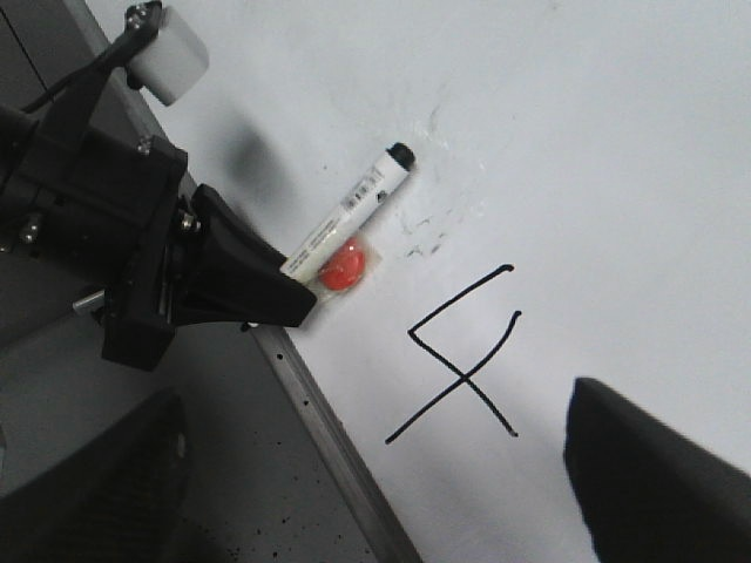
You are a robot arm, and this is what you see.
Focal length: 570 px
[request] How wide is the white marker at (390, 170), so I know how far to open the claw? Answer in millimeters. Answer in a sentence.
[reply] The breadth of the white marker at (390, 170) is about 15 mm.
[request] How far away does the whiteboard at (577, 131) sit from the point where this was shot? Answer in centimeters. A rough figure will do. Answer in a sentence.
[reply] Relative to the camera, the whiteboard at (577, 131) sits at a depth of 24 cm.
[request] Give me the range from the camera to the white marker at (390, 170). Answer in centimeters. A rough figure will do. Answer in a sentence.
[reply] From the lens, the white marker at (390, 170) is about 28 cm away.
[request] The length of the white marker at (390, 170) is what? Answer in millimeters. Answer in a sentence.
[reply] The actual length of the white marker at (390, 170) is close to 88 mm.
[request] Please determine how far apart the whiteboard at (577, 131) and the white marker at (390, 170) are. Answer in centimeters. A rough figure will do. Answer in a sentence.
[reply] As the crow flies, the whiteboard at (577, 131) to the white marker at (390, 170) is 9 cm.
